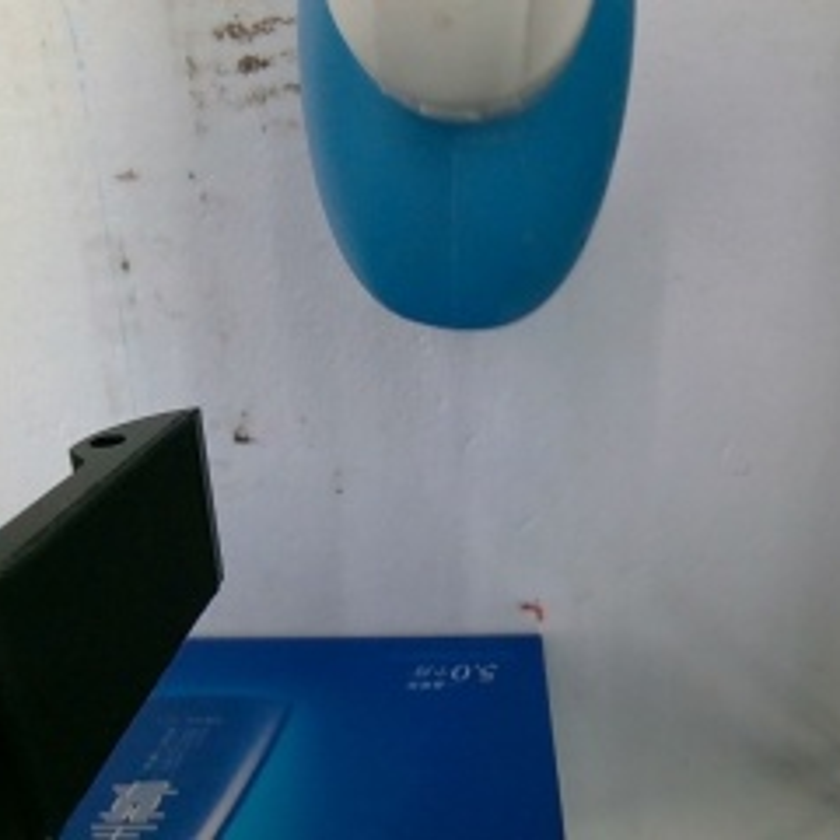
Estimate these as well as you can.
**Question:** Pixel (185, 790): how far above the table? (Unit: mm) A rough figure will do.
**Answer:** 90 mm

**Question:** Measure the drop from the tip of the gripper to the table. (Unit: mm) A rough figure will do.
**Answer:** 179 mm

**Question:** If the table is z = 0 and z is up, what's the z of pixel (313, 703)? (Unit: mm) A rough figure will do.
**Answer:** 46 mm

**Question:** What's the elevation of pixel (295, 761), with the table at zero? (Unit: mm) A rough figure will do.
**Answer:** 77 mm

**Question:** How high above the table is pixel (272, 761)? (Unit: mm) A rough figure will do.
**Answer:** 77 mm

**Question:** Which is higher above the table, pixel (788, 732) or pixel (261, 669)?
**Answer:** pixel (261, 669)

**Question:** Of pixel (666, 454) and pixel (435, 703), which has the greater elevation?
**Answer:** pixel (435, 703)

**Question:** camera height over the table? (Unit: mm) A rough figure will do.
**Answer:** 287 mm

